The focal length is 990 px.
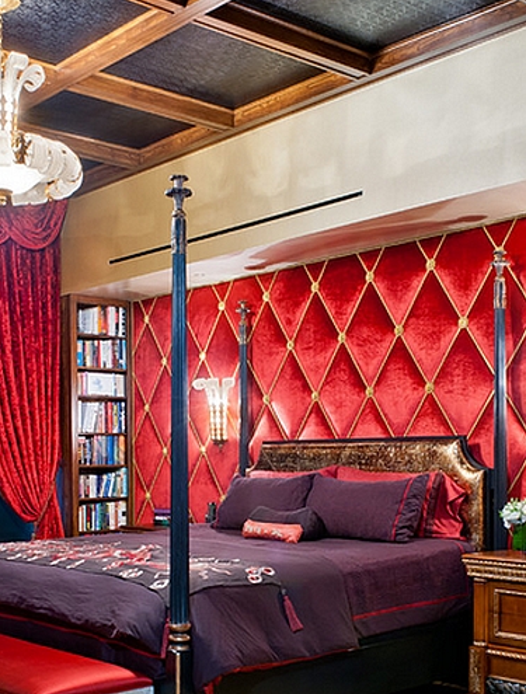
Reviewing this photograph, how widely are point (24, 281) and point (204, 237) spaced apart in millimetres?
1653

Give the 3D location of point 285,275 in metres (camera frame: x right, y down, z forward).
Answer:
(0.13, -0.43, 6.02)

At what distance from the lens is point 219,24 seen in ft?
13.8

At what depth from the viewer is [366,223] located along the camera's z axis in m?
4.88

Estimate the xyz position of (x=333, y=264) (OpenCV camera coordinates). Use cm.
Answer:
(40, -47, 573)

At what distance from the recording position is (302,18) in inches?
174

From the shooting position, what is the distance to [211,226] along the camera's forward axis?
569cm

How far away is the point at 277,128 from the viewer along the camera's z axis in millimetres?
5332

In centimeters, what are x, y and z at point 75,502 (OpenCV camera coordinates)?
(-128, 106, 670)

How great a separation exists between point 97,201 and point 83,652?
372cm

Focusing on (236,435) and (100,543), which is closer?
(100,543)

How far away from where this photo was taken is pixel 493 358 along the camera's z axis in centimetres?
489

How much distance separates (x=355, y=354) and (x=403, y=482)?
983 mm

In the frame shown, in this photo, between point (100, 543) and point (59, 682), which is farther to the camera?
point (100, 543)

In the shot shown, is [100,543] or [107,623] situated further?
[100,543]

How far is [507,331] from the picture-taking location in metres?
4.84

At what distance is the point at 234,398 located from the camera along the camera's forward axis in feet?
20.7

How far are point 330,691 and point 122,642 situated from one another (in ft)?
2.94

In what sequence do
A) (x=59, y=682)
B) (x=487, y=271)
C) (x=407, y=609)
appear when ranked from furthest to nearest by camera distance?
(x=487, y=271) > (x=407, y=609) > (x=59, y=682)

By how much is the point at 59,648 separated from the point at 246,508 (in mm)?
1703

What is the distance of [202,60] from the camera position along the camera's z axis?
487 centimetres

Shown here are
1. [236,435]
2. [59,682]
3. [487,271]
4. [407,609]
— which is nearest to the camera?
[59,682]

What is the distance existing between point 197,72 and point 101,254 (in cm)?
189
